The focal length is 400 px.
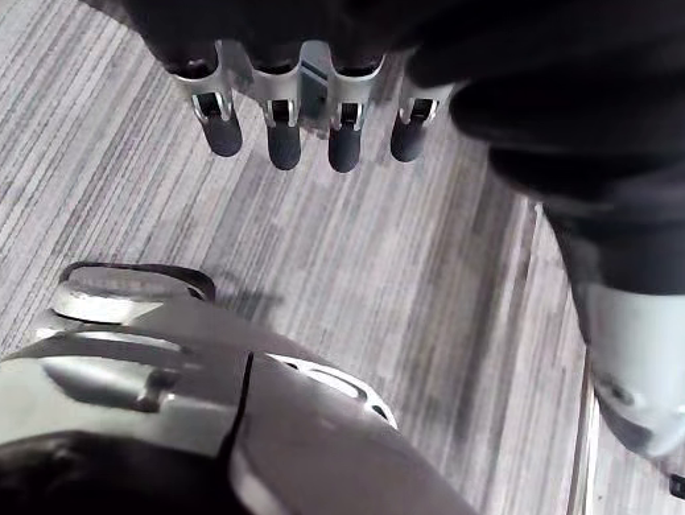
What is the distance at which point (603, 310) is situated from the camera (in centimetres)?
9.3

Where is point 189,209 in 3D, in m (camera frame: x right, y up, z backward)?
(-0.213, 0.067, -0.552)

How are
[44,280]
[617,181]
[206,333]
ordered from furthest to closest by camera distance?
[44,280] > [206,333] > [617,181]

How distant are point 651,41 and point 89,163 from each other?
0.594 m

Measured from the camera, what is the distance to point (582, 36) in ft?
0.178

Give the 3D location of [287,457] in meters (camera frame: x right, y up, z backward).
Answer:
(-0.018, -0.066, -0.132)

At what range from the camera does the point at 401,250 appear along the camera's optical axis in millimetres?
678

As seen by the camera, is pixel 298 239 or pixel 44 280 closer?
pixel 44 280

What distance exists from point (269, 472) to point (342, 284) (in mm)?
506

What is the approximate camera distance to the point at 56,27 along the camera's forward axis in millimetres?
511

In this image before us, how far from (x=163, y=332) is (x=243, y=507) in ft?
0.443

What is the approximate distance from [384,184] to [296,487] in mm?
599

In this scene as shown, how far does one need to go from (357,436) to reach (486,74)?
0.142m

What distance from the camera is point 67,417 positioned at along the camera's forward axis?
0.127 metres

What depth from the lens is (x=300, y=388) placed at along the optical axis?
7.30 inches

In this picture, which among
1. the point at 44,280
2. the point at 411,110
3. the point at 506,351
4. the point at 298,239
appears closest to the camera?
the point at 411,110

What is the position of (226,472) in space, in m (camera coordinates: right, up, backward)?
(-0.035, -0.064, -0.119)

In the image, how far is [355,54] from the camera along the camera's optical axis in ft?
0.295

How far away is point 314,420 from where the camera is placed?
16.1 cm

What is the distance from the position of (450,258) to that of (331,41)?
0.666 m

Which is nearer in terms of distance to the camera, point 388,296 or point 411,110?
point 411,110

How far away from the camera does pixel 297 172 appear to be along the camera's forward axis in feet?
2.038

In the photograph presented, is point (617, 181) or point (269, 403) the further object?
point (269, 403)
